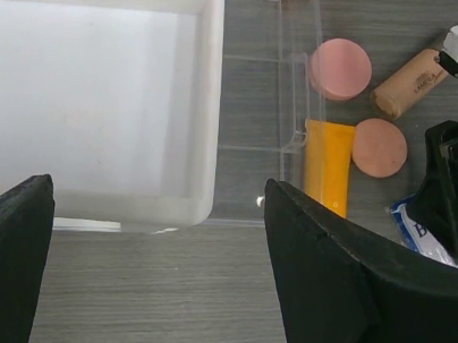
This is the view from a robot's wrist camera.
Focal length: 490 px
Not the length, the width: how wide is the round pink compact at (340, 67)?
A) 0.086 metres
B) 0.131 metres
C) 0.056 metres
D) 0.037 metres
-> C) 0.056 metres
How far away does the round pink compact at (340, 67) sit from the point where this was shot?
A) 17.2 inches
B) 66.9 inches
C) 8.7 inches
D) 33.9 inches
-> A) 17.2 inches
